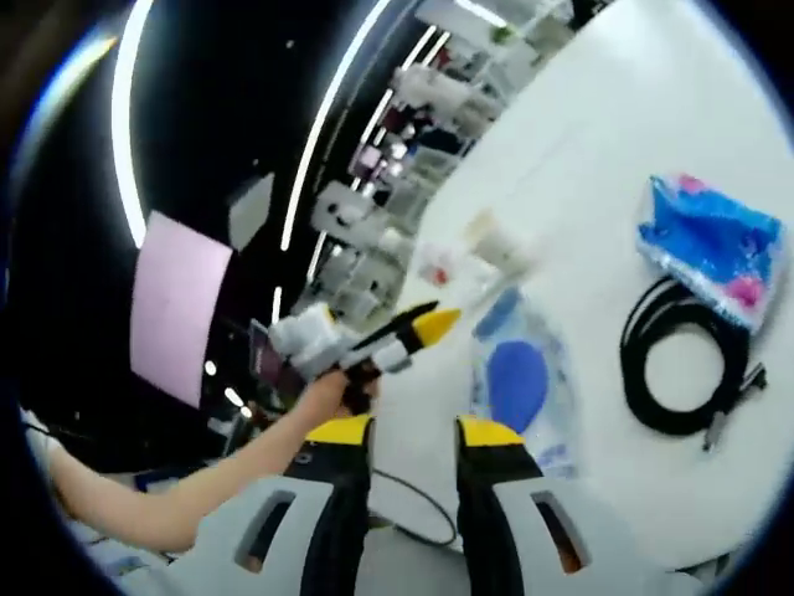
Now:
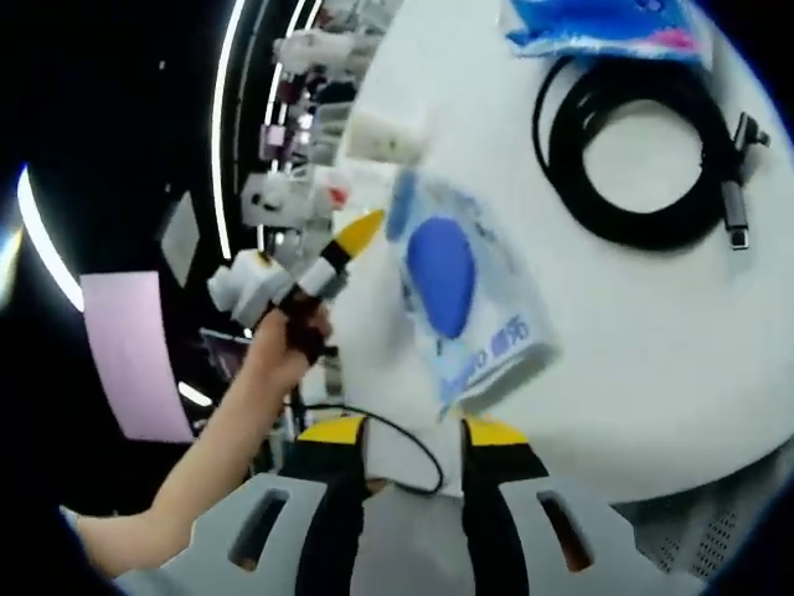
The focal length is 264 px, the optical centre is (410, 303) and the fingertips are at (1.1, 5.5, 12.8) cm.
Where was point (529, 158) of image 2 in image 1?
[615, 332]
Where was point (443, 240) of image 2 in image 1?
[526, 364]
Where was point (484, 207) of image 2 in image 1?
[566, 353]
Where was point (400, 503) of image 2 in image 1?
[411, 549]
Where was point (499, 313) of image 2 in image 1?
[551, 436]
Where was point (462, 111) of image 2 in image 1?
[573, 254]
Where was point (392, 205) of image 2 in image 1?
[490, 311]
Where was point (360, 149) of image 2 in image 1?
[481, 250]
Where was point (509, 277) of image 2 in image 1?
[568, 413]
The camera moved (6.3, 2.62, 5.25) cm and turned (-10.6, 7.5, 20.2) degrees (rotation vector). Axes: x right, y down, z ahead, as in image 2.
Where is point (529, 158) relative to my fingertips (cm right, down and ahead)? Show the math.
In image 1: (615, 332)
Lens distortion: too large to triangulate
Depth ≈ 13.6 cm
Right of the camera ≈ 7.5 cm
Down from the camera ≈ -9.2 cm
From the fingertips = (right, down, depth) - fingertips = (7.5, -9.2, 13.6) - (1.1, 5.5, 12.8) = (6.4, -14.7, 0.8) cm
Between the fingers? no
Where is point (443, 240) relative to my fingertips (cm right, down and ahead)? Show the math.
In image 1: (526, 364)
Lens distortion: too large to triangulate
Depth ≈ 20.1 cm
Right of the camera = (x - centre x) × depth / focal length = (443 - 410) × 20.1 / 264 = 2.5 cm
Down from the camera = (y - centre y) × depth / focal length = (240 - 303) × 20.1 / 264 = -4.8 cm
From the fingertips = (right, down, depth) - fingertips = (2.5, -4.8, 20.1) - (1.1, 5.5, 12.8) = (1.4, -10.3, 7.3) cm
Between the fingers? no
